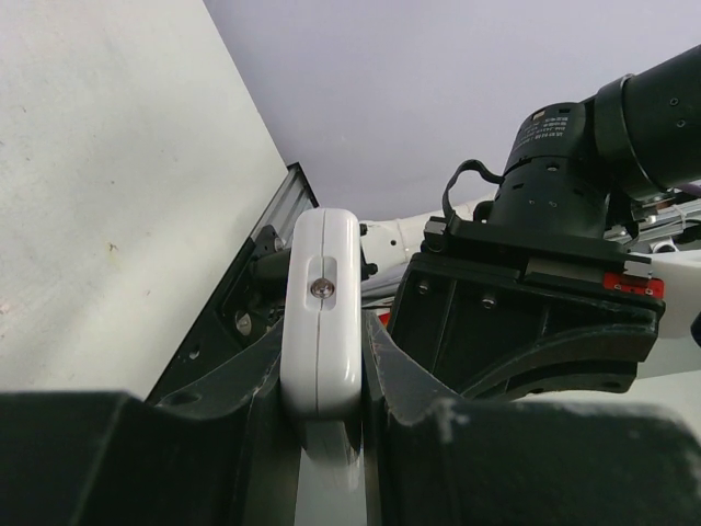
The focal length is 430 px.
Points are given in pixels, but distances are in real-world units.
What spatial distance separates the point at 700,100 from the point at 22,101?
41.0cm

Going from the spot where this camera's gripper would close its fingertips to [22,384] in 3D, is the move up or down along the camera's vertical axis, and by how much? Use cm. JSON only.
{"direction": "down", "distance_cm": 5.5}

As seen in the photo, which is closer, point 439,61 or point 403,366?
point 403,366

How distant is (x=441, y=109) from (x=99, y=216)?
542 millimetres

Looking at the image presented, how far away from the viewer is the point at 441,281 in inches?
7.59

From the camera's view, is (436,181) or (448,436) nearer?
(448,436)

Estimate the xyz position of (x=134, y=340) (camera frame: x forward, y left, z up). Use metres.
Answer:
(0.351, 0.176, -0.059)

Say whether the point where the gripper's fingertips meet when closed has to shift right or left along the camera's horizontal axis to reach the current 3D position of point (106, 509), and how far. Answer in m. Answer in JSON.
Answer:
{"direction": "left", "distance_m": 0.016}

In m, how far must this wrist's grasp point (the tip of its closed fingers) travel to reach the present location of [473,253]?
0.080

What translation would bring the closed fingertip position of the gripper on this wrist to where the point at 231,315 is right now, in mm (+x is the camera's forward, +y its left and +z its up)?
(323, 123, -35)

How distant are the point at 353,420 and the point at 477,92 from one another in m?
0.693

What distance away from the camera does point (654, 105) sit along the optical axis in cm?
18.6

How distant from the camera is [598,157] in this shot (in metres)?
0.210

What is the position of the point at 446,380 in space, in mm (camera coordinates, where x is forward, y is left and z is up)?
(180, -41, -47)

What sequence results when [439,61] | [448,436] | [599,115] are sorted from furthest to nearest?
1. [439,61]
2. [599,115]
3. [448,436]

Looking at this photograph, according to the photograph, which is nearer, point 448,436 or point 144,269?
point 448,436

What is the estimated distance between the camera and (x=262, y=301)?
0.533m

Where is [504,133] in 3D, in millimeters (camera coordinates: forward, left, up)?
(714, -260, 224)

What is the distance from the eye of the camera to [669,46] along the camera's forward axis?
622 millimetres

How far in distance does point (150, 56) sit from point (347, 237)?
47.7 centimetres

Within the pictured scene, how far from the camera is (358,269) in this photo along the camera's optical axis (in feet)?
0.335

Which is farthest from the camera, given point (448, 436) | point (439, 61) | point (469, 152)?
point (469, 152)

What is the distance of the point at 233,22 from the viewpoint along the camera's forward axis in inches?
25.51

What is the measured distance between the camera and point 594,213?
0.203m

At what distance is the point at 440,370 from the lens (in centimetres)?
18.3

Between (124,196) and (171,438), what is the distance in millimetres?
388

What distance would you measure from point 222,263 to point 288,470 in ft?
1.385
